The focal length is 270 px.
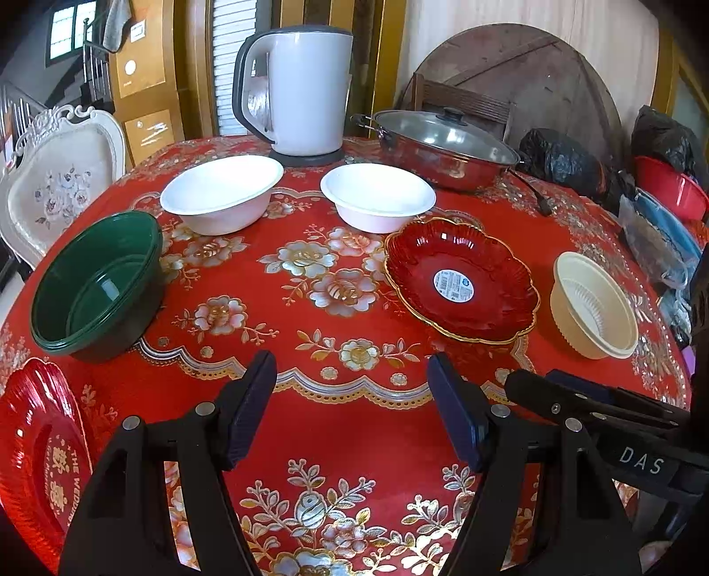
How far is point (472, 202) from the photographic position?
393 mm

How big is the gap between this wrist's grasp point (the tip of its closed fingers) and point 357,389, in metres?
0.069

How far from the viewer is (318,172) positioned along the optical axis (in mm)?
410

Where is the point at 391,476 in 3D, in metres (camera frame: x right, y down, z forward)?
(0.027, 0.122, 0.148)

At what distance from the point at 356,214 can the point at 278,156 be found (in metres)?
0.254

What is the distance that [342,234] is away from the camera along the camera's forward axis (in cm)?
30.4

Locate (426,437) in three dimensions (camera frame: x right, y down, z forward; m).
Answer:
(0.052, 0.103, 0.167)

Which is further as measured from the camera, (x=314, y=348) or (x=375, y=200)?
(x=375, y=200)

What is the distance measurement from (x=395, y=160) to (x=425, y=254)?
8.45 inches

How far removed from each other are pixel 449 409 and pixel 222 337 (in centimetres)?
18.5

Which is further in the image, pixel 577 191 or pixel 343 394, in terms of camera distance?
pixel 577 191

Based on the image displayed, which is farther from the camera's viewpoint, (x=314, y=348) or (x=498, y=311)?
(x=498, y=311)

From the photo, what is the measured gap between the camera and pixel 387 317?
0.766 feet

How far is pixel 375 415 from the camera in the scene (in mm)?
177

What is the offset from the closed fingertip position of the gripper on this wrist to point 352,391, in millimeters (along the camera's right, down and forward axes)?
(1, 38, 58)

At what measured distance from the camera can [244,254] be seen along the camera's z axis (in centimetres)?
27.2

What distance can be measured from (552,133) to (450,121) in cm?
56.4

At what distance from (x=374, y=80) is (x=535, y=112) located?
2.215 feet

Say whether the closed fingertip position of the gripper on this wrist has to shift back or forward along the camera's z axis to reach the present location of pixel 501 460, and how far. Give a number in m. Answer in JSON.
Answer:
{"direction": "back", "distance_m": 0.078}

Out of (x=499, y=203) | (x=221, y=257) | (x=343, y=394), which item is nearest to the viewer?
(x=343, y=394)

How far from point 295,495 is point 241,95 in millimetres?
469

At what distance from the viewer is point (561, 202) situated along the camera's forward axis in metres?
0.477

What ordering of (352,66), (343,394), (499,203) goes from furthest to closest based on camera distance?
(352,66), (499,203), (343,394)

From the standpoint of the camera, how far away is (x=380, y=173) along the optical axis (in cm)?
34.0

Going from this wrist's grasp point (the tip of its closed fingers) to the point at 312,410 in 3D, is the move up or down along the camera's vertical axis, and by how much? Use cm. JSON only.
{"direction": "down", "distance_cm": 4.9}

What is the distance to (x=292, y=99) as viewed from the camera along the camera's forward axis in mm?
343

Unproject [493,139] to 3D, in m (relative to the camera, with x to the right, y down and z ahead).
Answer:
(0.276, -0.292, 0.420)
